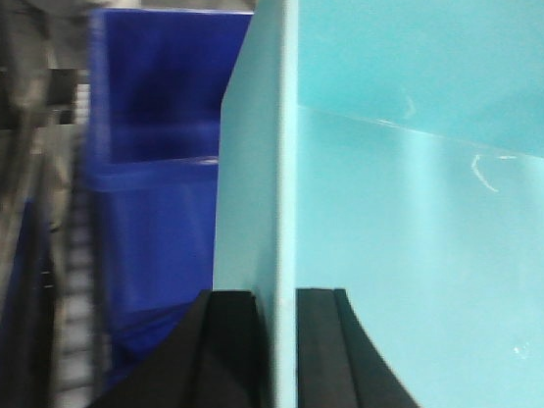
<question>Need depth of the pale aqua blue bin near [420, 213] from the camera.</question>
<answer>23.9 cm</answer>
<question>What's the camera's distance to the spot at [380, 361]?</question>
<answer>9.0 cm</answer>
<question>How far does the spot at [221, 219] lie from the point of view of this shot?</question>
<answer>20.9 cm</answer>
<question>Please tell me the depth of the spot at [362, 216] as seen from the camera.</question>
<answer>22.0 cm</answer>
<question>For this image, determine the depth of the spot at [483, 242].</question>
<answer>25.0 cm</answer>
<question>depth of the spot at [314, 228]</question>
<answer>21.0 cm</answer>
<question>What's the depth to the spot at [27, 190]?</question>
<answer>58.1 cm</answer>
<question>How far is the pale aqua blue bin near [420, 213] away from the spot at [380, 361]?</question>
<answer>15.9 cm</answer>
